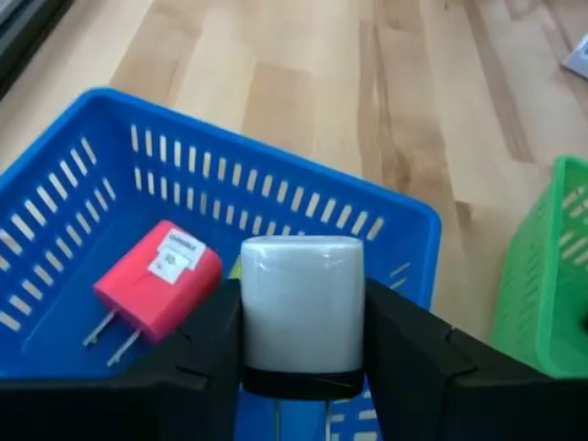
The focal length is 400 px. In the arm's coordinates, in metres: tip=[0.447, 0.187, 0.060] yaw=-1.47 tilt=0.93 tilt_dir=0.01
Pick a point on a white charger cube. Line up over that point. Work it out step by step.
White charger cube: at (301, 301)
Spot straight below the gripper: (303, 293)
Offset right in the picture ≈ -0.005 m
Offset up in the picture ≈ -0.013 m
Picture right, in the arm's axes = (cos(yaw), sin(yaw)) = (cos(-1.47), sin(-1.47)) = (0.101, -0.995)
Picture up, in the arm's axes = (-sin(yaw), cos(yaw)) = (0.995, 0.101)
Move = offset right · picture right + offset up · picture up = -0.005 · (0.101, -0.995) + (-0.013) · (0.995, 0.101) = (-0.013, 0.004) m
Target = tip + move = (0.447, 0.187) + (-0.013, 0.004) = (0.434, 0.191) m
Length of the move = √((-0.013)² + 0.004²) = 0.014 m
Lined up to begin with (within 0.02 m)? 0.014 < 0.02, so yes
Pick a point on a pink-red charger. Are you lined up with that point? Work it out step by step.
Pink-red charger: at (153, 284)
Spot straight below the gripper: (303, 293)
Offset right in the picture ≈ -0.048 m
Offset up in the picture ≈ 0.016 m
Picture right, in the arm's axes = (cos(yaw), sin(yaw)) = (cos(-1.47), sin(-1.47)) = (0.101, -0.995)
Picture up, in the arm's axes = (-sin(yaw), cos(yaw)) = (0.995, 0.101)
Move = offset right · picture right + offset up · picture up = -0.048 · (0.101, -0.995) + 0.016 · (0.995, 0.101) = (0.011, 0.049) m
Target = tip + move = (0.447, 0.187) + (0.011, 0.049) = (0.458, 0.236) m
Length of the move = √(0.011² + 0.049²) = 0.050 m
Lined up (within 0.02 m)? 0.050 ≥ 0.02, so no
